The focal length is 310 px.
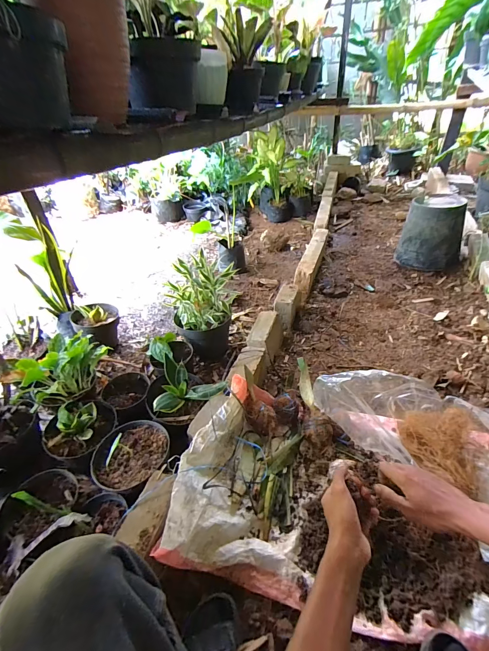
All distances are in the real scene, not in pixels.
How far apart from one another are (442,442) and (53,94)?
3.223 ft

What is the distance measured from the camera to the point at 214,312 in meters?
1.105

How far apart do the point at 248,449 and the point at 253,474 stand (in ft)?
0.226

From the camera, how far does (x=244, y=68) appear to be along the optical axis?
1.177 m

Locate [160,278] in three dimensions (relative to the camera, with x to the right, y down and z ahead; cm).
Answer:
(-48.6, -27.1, 179.9)

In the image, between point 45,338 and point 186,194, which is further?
point 186,194

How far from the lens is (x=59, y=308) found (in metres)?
1.274

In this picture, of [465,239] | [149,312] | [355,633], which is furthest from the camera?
[465,239]

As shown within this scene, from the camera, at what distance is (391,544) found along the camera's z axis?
64.8cm

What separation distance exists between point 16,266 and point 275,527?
1.150 meters

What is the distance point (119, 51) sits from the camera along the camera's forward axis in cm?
57.4

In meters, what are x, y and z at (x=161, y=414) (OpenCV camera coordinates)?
(-0.232, 0.250, 0.867)

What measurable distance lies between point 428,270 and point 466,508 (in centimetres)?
152.5

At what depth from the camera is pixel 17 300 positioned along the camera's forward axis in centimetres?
110.2

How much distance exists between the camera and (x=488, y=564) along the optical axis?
0.612m

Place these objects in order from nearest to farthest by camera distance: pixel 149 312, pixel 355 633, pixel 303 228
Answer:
1. pixel 355 633
2. pixel 149 312
3. pixel 303 228

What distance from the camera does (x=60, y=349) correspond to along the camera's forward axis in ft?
3.413

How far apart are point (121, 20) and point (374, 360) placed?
3.793ft

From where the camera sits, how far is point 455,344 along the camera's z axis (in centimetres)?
118.9

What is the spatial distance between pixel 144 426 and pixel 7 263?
0.771m

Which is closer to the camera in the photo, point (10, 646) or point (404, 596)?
point (10, 646)

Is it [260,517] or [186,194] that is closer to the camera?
[260,517]

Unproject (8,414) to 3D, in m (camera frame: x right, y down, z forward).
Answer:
(-0.617, 0.233, 0.807)
